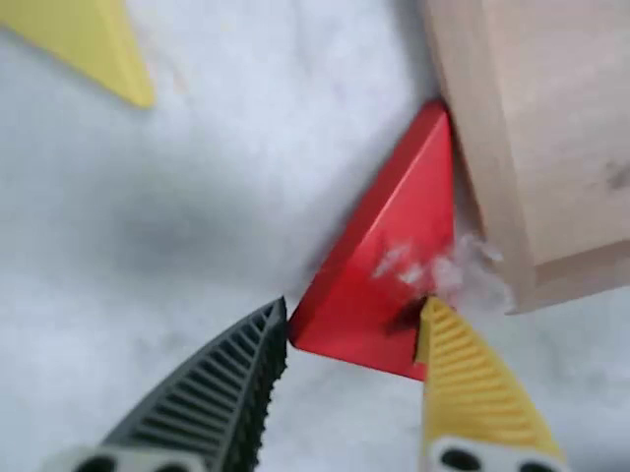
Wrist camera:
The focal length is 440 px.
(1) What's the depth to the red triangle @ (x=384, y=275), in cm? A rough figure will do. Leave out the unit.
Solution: 11
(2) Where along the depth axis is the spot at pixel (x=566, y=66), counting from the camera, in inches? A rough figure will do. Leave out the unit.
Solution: 4
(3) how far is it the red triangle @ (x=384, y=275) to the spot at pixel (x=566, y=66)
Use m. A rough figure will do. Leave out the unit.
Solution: 0.06
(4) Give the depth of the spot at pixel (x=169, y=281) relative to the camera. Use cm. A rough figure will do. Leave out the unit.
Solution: 13
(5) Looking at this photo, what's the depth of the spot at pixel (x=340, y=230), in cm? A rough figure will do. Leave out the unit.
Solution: 12
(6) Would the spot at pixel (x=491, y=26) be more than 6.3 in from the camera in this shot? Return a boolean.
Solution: False
